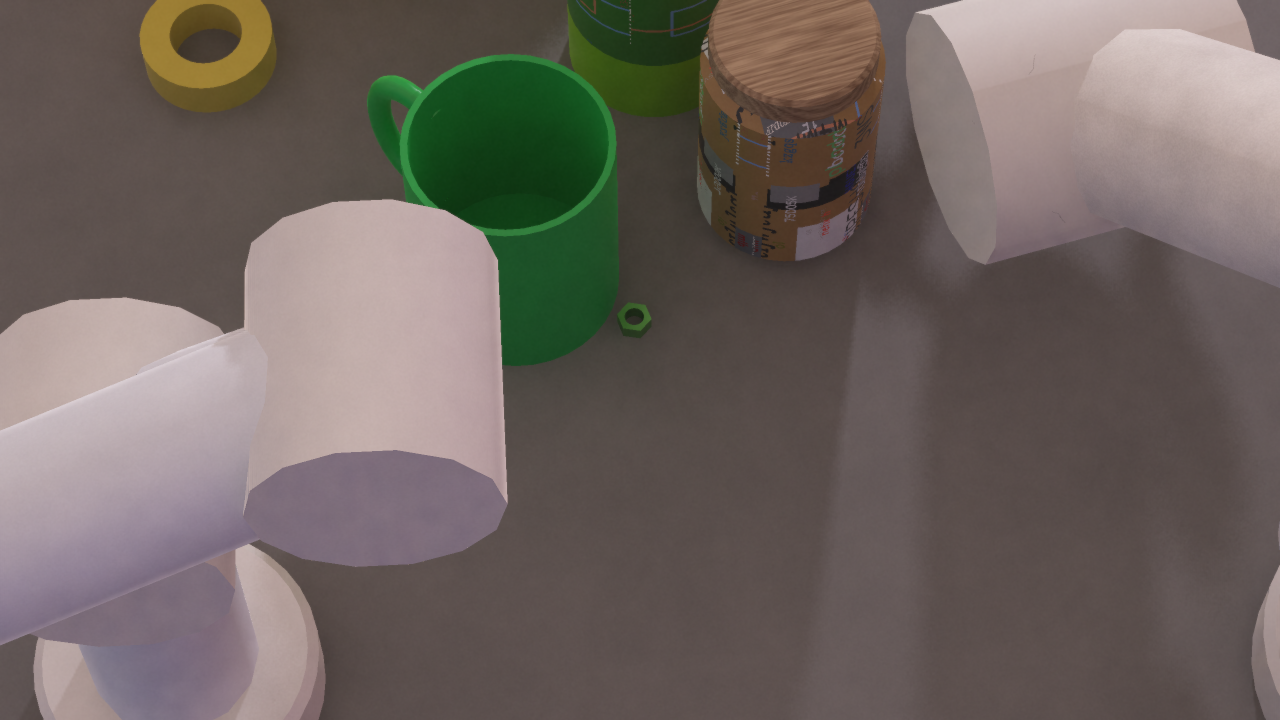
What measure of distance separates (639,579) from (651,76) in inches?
8.93

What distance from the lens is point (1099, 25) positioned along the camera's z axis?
1119 millimetres

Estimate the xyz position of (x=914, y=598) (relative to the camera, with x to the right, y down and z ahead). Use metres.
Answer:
(0.111, 0.097, 1.219)

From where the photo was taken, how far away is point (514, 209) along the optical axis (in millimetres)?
1305

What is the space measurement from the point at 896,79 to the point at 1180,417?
204 millimetres

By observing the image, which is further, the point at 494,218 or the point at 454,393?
the point at 494,218

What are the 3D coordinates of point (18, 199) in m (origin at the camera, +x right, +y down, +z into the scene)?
(-0.271, -0.070, 1.313)

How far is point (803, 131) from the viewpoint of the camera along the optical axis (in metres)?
1.205

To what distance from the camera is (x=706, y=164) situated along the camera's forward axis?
126.4 centimetres

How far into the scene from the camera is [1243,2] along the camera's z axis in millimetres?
1361

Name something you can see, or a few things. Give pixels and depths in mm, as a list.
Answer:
- mug [518, 175]: 1296 mm
- jar [789, 123]: 1204 mm

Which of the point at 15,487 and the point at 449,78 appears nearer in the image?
the point at 15,487

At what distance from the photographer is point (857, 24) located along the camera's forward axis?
3.965 ft

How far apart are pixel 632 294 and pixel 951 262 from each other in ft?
0.453

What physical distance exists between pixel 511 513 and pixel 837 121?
0.685 ft

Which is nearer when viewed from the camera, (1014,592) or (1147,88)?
(1147,88)

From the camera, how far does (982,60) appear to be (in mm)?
1112

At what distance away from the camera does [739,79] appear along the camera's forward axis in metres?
1.196
